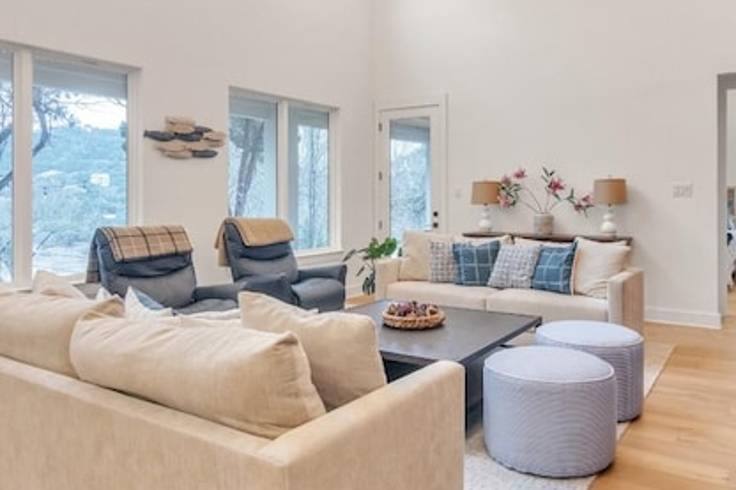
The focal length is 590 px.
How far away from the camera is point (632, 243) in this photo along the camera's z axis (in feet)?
17.8

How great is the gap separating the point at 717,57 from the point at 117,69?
4.97 meters

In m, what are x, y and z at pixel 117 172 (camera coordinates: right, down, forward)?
(-1.93, -0.57, 4.63)

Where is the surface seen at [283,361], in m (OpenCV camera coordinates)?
(-0.20, 0.28, 1.44)

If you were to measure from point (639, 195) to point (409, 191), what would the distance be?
254 centimetres

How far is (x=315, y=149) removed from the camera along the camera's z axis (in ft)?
21.3

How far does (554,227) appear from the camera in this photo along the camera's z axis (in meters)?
5.81

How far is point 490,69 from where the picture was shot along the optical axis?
608 cm

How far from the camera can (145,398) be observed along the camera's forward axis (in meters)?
1.65

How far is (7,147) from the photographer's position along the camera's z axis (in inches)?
157

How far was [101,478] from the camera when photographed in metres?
1.67

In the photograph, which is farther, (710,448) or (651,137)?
(651,137)

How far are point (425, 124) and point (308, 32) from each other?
1.63 m

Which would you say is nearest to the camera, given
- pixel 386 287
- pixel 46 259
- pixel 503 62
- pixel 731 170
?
pixel 46 259

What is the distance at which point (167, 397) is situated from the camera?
1.57 metres

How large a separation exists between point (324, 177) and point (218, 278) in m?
1.88

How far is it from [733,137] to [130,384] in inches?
361

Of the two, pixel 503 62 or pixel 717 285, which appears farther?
pixel 503 62

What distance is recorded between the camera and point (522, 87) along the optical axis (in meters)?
5.89

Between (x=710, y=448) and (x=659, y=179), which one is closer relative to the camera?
(x=710, y=448)

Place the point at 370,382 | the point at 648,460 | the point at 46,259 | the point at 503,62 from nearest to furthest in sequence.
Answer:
the point at 370,382 → the point at 648,460 → the point at 46,259 → the point at 503,62

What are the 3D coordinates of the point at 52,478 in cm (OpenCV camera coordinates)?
(-93, 68, 183)

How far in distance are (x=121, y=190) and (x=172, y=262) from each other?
32.7 inches
